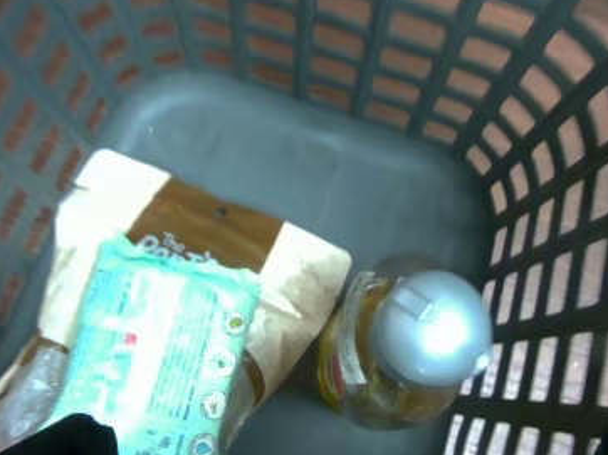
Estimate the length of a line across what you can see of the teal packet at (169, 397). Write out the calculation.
Actual size ≈ 6.7 cm
Edge pixels: (68, 376), (224, 409)
Apparent size = √((224 − 68)² + (409 − 376)²) = 159 px
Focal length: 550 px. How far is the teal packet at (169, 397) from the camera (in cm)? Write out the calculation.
Distance = focal length × actual size / apparent size = 550 × 6.7 / 159 = 23.2 cm
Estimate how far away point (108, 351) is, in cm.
23.6
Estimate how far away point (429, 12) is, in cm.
23.5
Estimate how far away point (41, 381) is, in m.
0.244
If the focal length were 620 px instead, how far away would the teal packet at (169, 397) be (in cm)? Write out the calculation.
Distance = focal length × actual size / apparent size = 620 × 6.7 / 159 = 26.1 cm
